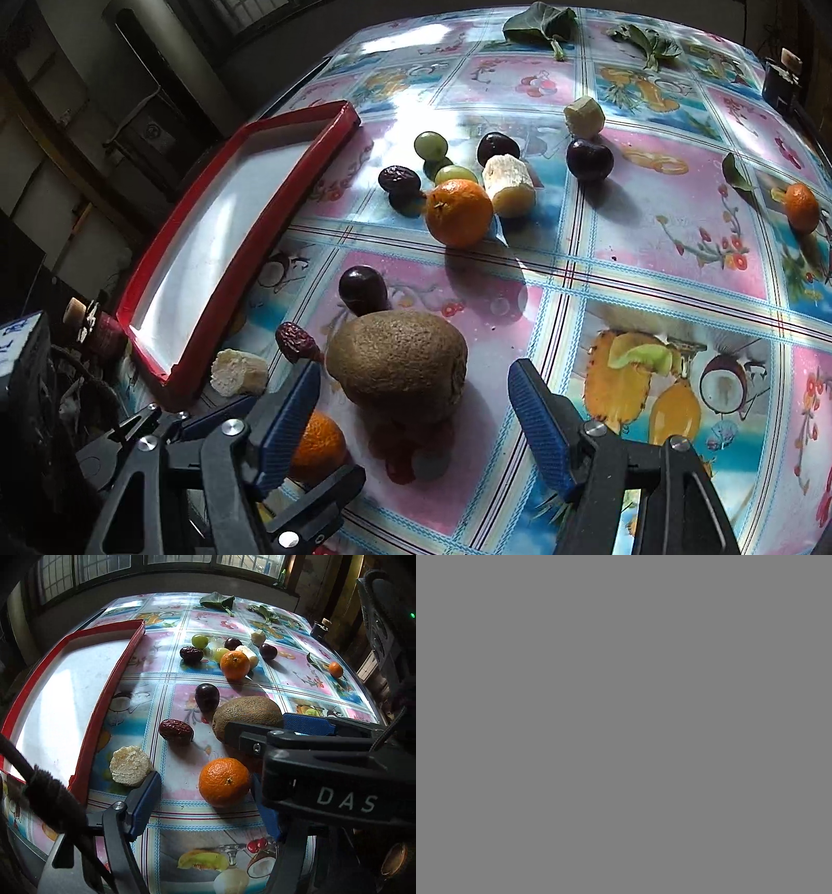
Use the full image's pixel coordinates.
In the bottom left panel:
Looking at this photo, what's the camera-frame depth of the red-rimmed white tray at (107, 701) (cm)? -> 13.9 cm
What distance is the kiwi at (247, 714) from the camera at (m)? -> 0.119 m
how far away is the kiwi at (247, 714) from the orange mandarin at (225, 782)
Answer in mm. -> 54 mm
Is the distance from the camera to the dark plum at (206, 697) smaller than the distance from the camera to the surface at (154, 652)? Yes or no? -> Yes
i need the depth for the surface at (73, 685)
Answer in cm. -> 16.1 cm
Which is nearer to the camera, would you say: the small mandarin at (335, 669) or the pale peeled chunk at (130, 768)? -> The pale peeled chunk
